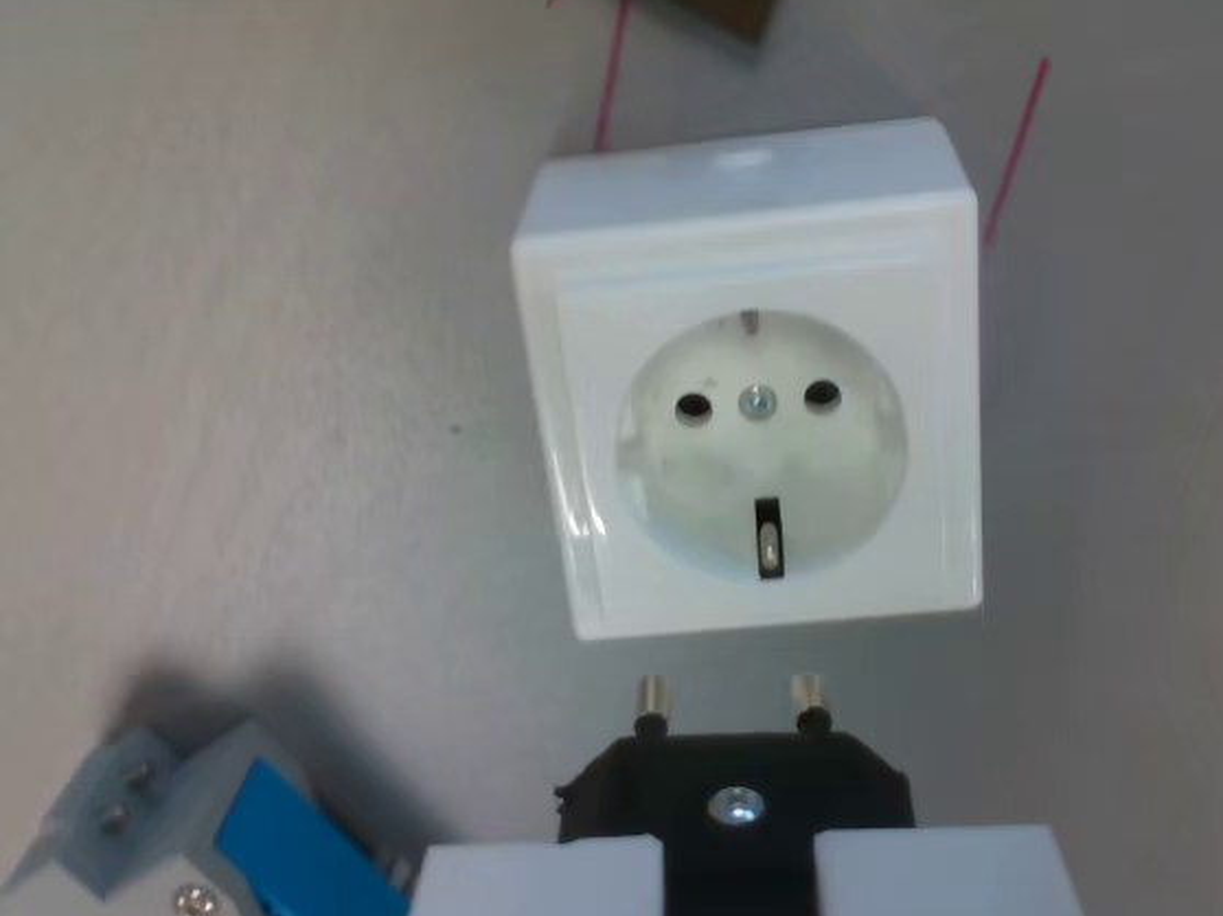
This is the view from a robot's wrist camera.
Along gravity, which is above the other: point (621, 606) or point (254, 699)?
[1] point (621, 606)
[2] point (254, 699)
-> [1] point (621, 606)
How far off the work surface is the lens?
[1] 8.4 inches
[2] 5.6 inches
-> [1] 8.4 inches
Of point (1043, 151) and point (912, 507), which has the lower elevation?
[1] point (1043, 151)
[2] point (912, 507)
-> [1] point (1043, 151)
